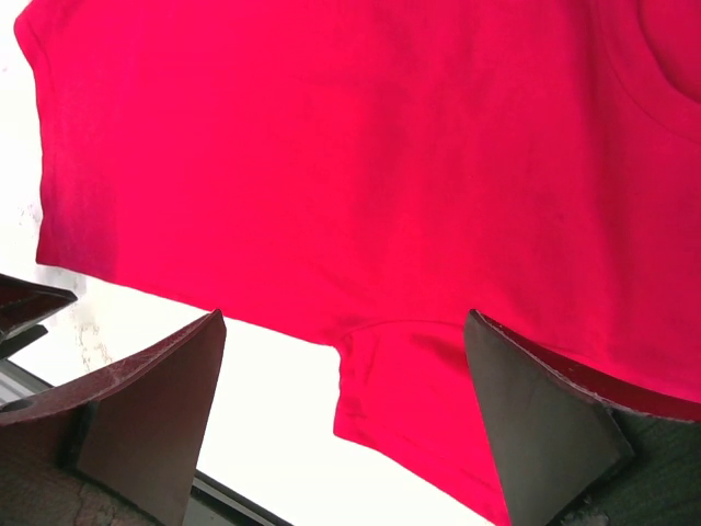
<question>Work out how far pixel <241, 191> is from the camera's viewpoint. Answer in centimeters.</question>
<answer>32.7 cm.</answer>
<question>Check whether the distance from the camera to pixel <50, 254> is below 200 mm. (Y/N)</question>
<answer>N.</answer>
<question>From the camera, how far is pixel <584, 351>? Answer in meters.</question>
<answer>0.226 m.</answer>
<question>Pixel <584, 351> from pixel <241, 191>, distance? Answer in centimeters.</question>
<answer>25.2 cm.</answer>
